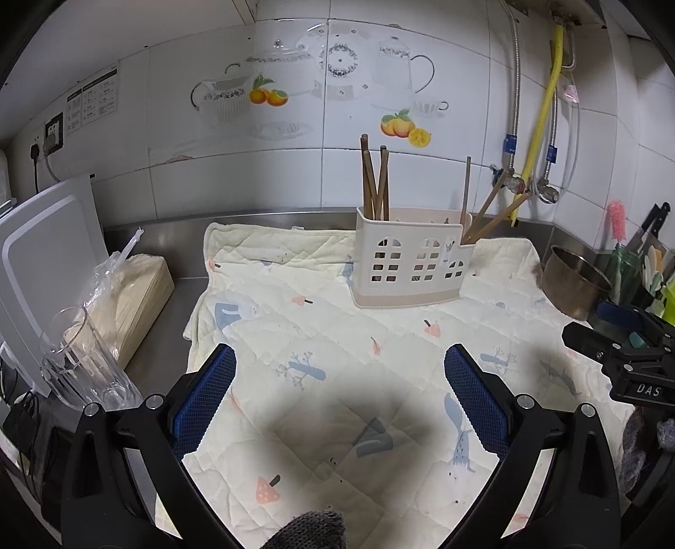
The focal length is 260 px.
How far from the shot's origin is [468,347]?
1.062 feet

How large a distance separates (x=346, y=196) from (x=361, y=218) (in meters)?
0.139

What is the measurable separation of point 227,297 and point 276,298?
78mm

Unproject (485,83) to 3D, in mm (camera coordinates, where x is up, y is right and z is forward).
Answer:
(380, 292, 356)

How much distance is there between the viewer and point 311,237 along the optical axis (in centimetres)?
43.0

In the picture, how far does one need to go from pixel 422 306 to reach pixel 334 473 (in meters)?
0.289

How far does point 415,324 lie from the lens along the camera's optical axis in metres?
0.368

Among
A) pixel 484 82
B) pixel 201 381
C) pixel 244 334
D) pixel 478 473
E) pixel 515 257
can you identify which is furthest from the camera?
pixel 515 257

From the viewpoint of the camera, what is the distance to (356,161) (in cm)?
42.5

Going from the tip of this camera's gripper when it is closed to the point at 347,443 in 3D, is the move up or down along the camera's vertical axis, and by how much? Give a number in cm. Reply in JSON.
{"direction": "down", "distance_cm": 13.0}

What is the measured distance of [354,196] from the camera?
457 mm

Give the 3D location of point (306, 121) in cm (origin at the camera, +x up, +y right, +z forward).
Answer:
(25.0, -5.5, 37.5)

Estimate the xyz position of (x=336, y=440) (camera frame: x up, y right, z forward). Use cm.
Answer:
(-16.3, -0.4, 21.5)

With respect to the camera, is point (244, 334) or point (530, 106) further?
point (530, 106)

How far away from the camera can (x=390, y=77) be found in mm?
348

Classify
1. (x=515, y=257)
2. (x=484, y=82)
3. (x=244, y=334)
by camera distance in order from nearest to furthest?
(x=244, y=334) < (x=484, y=82) < (x=515, y=257)

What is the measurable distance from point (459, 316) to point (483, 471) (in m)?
0.252

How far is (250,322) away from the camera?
0.348m

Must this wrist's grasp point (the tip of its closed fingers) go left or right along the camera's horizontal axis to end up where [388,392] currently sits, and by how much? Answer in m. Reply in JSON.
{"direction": "right", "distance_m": 0.055}

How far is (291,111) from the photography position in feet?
1.188

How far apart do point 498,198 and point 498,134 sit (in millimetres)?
148

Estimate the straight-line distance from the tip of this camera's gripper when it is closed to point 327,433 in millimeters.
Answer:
154

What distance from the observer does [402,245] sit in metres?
0.344

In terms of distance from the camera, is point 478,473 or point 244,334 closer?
point 478,473

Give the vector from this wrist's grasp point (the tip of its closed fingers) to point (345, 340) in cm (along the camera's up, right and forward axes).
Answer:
(-5.4, 0.7, 20.7)

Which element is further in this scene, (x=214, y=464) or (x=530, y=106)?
(x=530, y=106)

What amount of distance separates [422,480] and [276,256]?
1.275 ft
